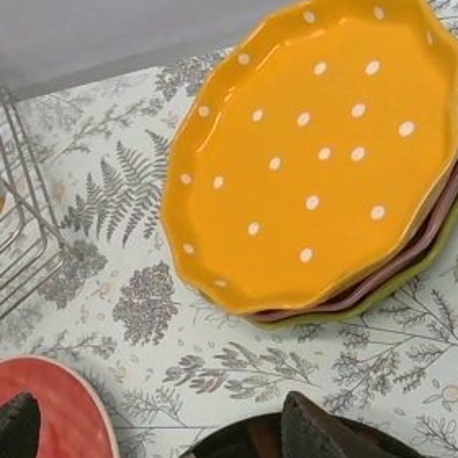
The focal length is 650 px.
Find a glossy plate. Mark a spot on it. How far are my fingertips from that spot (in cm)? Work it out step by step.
Where the fingertips would meet: pixel (158, 405), depth ≈ 14.9 cm
Glossy plate: pixel (318, 143), depth ≈ 36.2 cm
Forward = object depth - fingertip depth = 36.2 - 14.9 = 21.3 cm
Right of the fingertips ≈ 8.8 cm
Down from the fingertips ≈ -12.1 cm
Straight-line distance = √(forward² + right² + down²) = √(21.3² + 8.8² + (-12.1)²) = 26.0 cm
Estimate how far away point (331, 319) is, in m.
0.354
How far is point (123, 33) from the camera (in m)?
0.559
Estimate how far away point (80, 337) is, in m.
0.496
